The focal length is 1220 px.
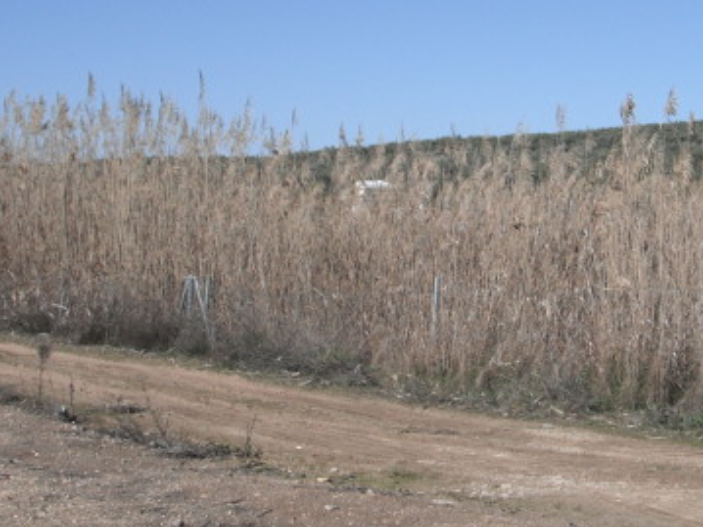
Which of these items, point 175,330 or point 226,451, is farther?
point 175,330

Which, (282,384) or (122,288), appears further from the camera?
(122,288)

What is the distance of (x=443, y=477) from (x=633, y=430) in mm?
2615

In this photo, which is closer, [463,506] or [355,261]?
[463,506]

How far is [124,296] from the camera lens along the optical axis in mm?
15417

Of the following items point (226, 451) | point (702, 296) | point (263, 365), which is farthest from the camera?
point (263, 365)

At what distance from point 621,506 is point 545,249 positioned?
5583 mm

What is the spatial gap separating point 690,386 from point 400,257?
13.2ft

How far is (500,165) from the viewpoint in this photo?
48.7 feet

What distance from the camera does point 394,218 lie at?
14.5 m

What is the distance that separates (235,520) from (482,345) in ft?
20.2

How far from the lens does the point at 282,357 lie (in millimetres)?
13583

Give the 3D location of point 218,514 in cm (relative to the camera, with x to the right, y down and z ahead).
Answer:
(-71, 135, 673)

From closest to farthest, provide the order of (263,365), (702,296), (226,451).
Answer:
(226,451) → (702,296) → (263,365)

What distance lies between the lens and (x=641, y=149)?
1333cm

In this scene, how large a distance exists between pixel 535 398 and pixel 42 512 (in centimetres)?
579

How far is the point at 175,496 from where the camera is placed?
7126 millimetres

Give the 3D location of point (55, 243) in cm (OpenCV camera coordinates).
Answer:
(-382, -26, 1642)

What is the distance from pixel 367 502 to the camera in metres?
7.19

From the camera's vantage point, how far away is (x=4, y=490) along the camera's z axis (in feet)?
23.0

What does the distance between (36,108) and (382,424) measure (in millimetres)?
10193

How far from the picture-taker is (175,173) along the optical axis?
665 inches

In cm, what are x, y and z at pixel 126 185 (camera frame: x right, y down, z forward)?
(-294, -104, 1648)
